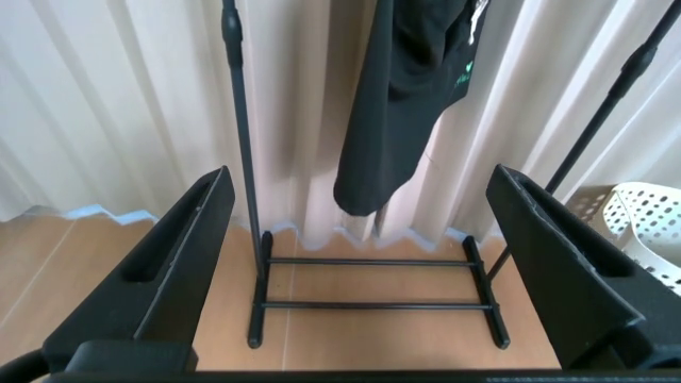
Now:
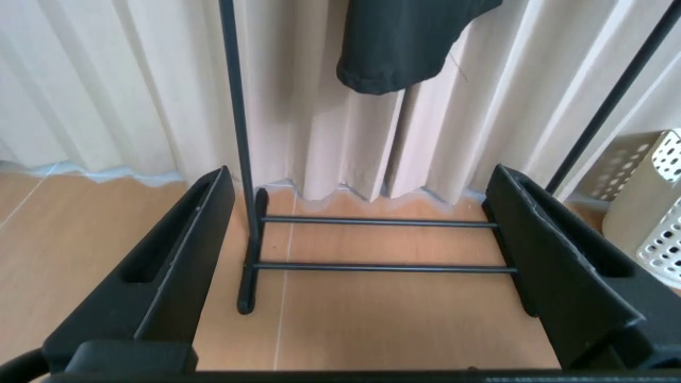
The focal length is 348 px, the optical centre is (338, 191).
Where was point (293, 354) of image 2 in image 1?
out of view
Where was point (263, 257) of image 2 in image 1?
[269, 297]
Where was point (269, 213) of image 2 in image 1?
[274, 255]
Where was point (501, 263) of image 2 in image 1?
[477, 300]
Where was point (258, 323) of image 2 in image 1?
[265, 357]
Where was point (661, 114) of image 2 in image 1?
[613, 171]
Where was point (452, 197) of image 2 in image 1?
[436, 236]
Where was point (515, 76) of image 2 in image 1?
[486, 143]
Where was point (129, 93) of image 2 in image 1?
[153, 156]
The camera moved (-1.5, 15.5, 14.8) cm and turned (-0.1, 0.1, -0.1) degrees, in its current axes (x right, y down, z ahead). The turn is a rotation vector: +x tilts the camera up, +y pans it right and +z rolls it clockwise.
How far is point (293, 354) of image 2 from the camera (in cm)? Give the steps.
Same point in image 1: out of view, so can't triangulate
Depth ≈ 80.5 cm
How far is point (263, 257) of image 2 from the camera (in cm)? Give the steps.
Same point in image 1: (269, 297)
Lens distortion: small
Corrected for the turn = (269, 297) rotated by (0.1, -0.1, 0.1) degrees = (268, 296)
Shift in y = 296 - 257 = 39 px
Pixels from centre = 296 - 191 = 105 px
Depth = (focal length × move down - pixels from centre × move ahead) / shift = (348 × 15.5 - 105 × 14.8) / 39 = (5394 - 1554) / 39 = 3840 / 39 = 98.5 cm
